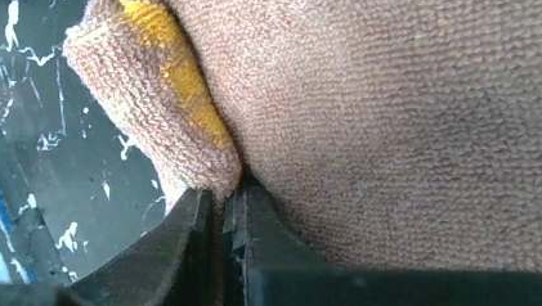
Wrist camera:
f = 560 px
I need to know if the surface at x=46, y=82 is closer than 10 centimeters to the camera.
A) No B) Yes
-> A
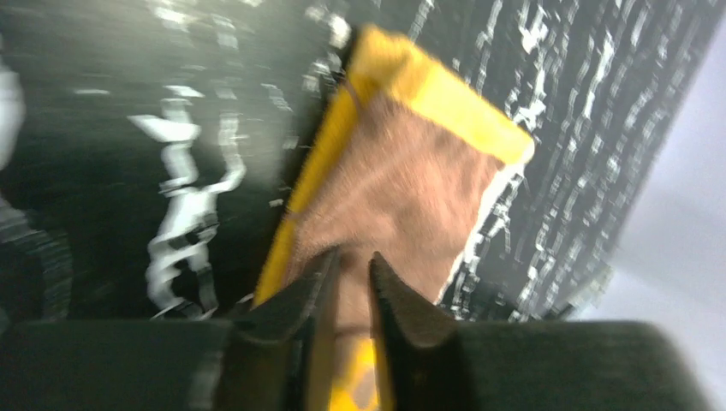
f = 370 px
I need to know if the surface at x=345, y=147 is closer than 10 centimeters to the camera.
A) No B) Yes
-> A
